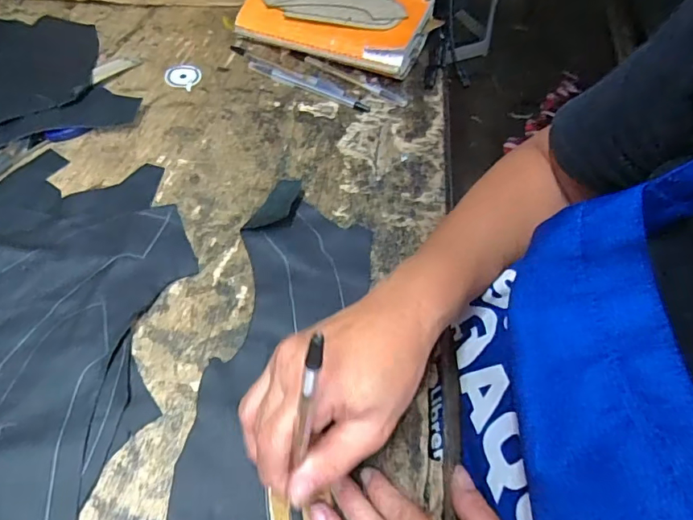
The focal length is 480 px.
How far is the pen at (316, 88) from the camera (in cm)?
52.1
